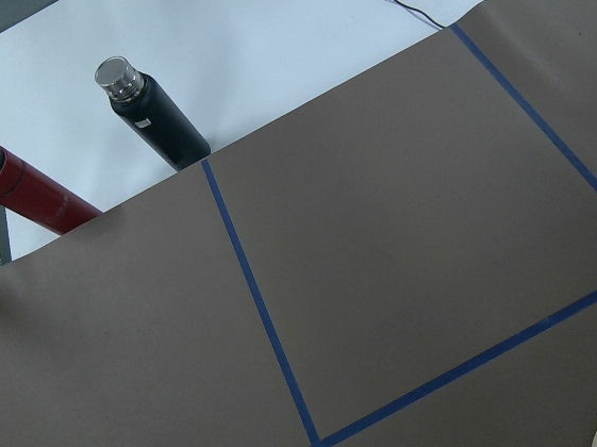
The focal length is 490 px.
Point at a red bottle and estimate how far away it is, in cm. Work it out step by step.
Location: (11, 181)
Opposite edges: (20, 214), (45, 175)
Apparent size = √((45 - 20)² + (214 - 175)²) = 46 px
Real size ≈ 6.0 cm
Distance from the camera = focal length × real size / apparent size = 490 × 6.0 / 46 = 63.9 cm
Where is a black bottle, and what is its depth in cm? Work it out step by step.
Location: (138, 100)
Opposite edges: (134, 129), (167, 96)
Apparent size = √((167 - 134)² + (129 - 96)²) = 47 px
Real size ≈ 6.5 cm
Distance from the camera = focal length × real size / apparent size = 490 × 6.5 / 47 = 67.8 cm
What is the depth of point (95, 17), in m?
1.063
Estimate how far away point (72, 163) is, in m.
0.891
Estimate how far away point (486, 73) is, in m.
0.650
